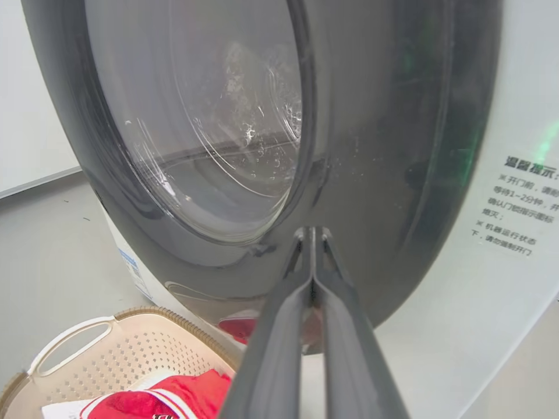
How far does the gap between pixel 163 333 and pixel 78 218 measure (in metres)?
0.718

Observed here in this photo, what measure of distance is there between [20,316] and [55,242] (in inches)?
10.59

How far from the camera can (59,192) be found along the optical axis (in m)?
1.070

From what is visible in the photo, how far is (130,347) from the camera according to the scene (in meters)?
0.388

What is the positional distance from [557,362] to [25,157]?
1339mm

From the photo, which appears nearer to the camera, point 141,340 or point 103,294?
point 141,340

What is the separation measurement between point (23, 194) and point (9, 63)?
1.581 ft

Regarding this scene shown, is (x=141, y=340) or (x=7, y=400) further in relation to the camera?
(x=141, y=340)

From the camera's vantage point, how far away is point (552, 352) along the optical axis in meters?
0.451

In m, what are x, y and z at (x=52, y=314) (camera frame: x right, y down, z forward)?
(-0.464, 0.215, 0.587)

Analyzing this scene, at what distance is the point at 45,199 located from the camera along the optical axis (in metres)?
1.026

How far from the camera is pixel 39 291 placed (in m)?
0.645

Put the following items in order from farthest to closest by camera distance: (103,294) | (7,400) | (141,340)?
(103,294)
(141,340)
(7,400)

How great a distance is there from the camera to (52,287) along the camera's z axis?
657 millimetres

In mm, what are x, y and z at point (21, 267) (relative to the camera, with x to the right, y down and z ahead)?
(-631, 143, 714)

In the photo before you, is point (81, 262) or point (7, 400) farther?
point (81, 262)

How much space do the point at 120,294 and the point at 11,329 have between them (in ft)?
0.645

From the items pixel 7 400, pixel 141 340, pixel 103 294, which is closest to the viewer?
pixel 7 400

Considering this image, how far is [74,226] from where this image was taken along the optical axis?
88.5 centimetres

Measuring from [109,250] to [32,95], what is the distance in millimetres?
479

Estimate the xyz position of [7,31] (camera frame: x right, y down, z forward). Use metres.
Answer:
(-0.683, -0.447, 0.757)

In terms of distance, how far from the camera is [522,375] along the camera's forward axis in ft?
1.383

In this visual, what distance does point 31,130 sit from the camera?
83.9 centimetres
